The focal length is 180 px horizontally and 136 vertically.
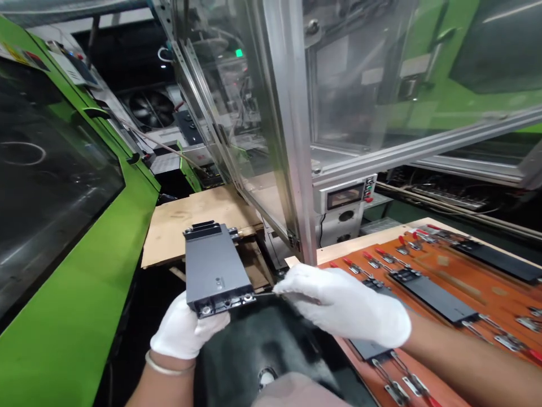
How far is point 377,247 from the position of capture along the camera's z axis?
0.888 meters

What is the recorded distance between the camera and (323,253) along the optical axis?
88.0 cm

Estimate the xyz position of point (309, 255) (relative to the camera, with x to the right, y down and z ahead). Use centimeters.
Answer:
(7.6, 14.2, 38.4)

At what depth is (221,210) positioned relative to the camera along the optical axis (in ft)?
2.667

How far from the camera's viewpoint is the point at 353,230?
137.5 cm

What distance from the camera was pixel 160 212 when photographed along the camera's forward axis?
0.917 meters

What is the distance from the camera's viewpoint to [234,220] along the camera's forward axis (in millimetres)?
731

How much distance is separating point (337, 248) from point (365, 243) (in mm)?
135

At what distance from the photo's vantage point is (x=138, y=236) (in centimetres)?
73.6

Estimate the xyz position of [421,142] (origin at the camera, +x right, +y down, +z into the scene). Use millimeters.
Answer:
(211, -116, 292)

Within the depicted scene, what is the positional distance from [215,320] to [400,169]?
2262 mm

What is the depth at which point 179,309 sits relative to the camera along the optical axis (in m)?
0.214

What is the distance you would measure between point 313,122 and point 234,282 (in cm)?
129.4

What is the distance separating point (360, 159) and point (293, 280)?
229 millimetres

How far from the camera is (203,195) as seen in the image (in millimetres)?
1007

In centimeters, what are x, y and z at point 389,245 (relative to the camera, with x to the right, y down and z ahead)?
(52.9, 25.5, 90.8)

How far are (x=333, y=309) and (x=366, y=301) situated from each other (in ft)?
0.123
